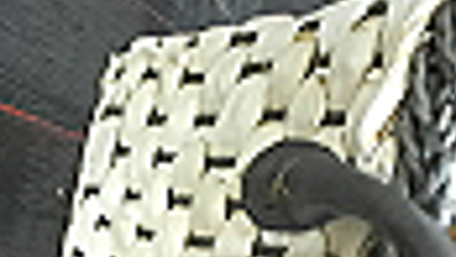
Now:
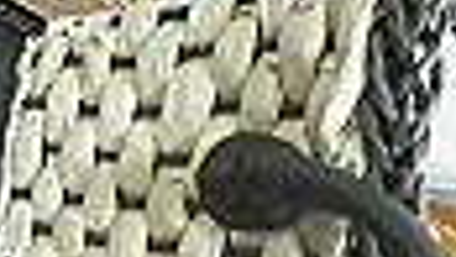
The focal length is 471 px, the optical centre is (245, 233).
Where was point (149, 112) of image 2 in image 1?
[209, 120]
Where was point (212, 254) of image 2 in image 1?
[242, 251]
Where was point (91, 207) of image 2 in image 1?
[147, 202]
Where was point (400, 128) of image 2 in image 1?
[432, 133]
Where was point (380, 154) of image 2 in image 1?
[410, 158]
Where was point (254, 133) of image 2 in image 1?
[295, 138]
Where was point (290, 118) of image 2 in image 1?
[332, 125]
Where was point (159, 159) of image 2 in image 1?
[208, 162]
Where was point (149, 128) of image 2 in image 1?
[206, 134]
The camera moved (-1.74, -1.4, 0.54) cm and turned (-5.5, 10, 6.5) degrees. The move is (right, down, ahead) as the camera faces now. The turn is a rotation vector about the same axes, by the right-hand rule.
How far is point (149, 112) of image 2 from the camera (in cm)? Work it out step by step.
In image 1: (209, 120)
Lens distortion: small
Without the rotation = (209, 120) rotated by (5.5, -10, -6.5) degrees = (106, 76)
Disparity in x = 106 − 149 = -43 px
Pixels from centre = 106 − 245 = -139 px
Depth = (focal length × move right − pixels from centre × move ahead) ÷ disparity = (471 × (-1.74) − (-139) × 0.54) ÷ (-43) = (-819.54 − (-75.06)) ÷ (-43) = -744.48 ÷ (-43) = 17.3 cm
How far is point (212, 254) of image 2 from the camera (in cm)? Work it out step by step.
In image 1: (242, 251)
Lens distortion: small
Without the rotation = (242, 251) rotated by (5.5, -10, -6.5) degrees = (158, 211)
Disparity in x = 158 − 212 = -54 px
Pixels from centre = 158 − 245 = -87 px
Depth = (focal length × move right − pixels from centre × move ahead) ÷ disparity = (471 × (-1.74) − (-87) × 0.54) ÷ (-54) = (-819.54 − (-46.98)) ÷ (-54) = -772.56 ÷ (-54) = 14.3 cm
